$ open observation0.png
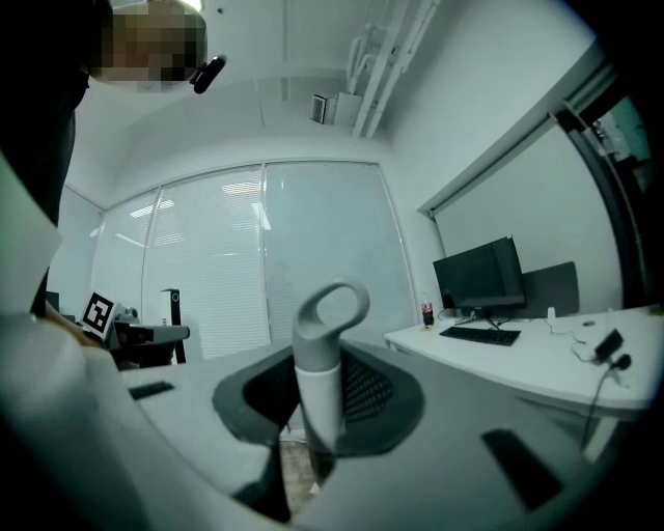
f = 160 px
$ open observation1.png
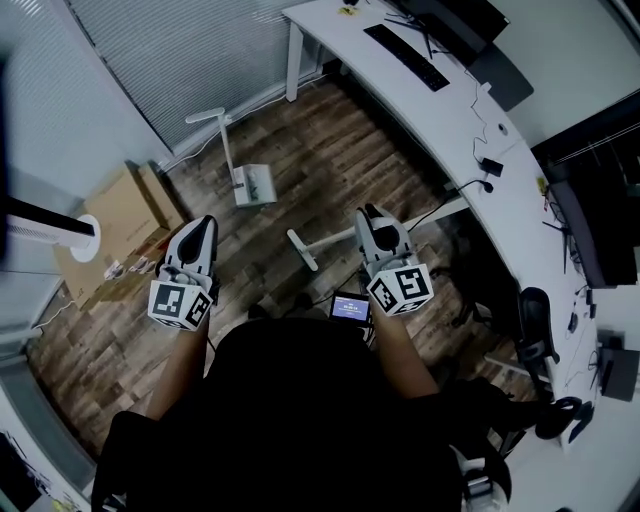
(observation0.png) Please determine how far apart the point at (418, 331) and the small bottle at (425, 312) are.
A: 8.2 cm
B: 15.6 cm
B
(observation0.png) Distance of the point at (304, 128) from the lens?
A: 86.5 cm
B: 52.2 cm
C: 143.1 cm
C
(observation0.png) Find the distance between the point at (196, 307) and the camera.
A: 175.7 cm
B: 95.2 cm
B
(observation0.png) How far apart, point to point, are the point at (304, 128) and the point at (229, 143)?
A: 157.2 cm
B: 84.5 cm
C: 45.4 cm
B
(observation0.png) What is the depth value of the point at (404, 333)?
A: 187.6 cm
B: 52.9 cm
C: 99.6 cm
C
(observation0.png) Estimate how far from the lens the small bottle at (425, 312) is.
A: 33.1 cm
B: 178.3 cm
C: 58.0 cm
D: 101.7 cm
D
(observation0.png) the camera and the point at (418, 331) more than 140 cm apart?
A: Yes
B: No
B
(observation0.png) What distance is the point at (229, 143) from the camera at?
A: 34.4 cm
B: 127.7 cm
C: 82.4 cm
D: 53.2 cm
B
